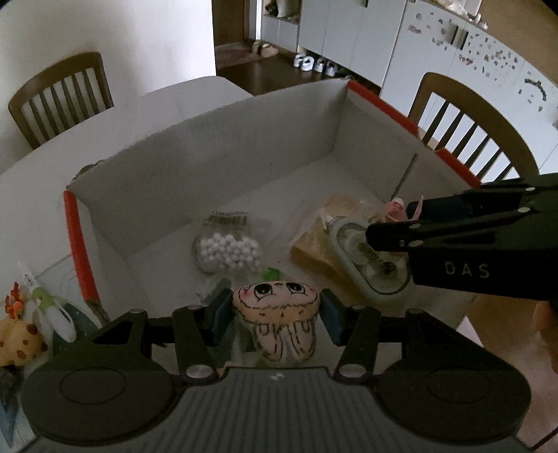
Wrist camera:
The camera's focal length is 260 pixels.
> Would you say the spot at pixel (151, 247) is behind the spot at pixel (387, 256), depth-wise, from the camera's view?
Yes
> depth of the spot at pixel (211, 186)
Give it in cm. Tell me briefly.
Approximately 23.5 cm.
> Between the spot at pixel (75, 220) and the spot at pixel (118, 243), how much farther out is the latter, in cm? Answer in a sentence.
The gap is 7.2 cm.
> Which of the two, the spot at pixel (362, 317) or the spot at pixel (440, 63), is further from the camera? Answer in a sentence.
The spot at pixel (440, 63) lies farther out.
> Using depth, how far is the spot at pixel (151, 247) from the spot at pixel (75, 220), in cm? Tell me briefly.
Around 10.4 cm.
